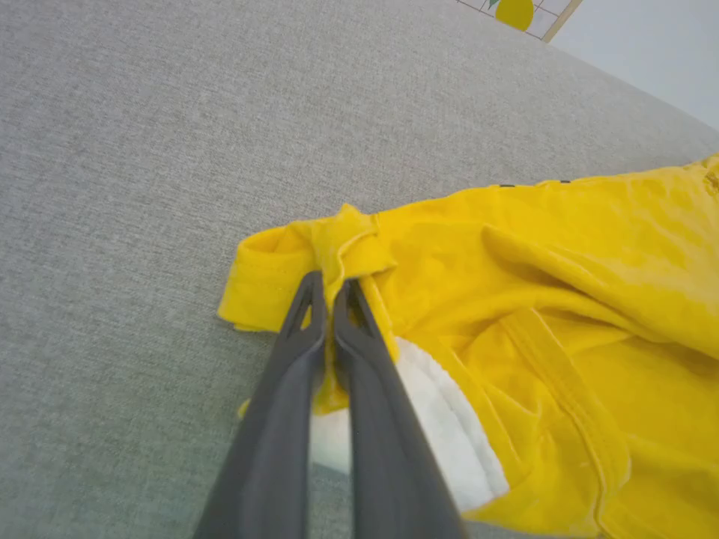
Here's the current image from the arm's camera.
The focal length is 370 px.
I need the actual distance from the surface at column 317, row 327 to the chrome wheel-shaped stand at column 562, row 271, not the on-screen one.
The camera can't see the chrome wheel-shaped stand from here.
Locate the garment and estimate the distance from the camera (centimeters).
column 586, row 261, 16.8 cm
Depth of the surface at column 24, row 96 from the viewer?
The depth of the surface at column 24, row 96 is 12.8 cm.
From the camera, how far is the surface at column 456, row 150?
In this image, the depth of the surface at column 456, row 150 is roughly 19.9 cm.
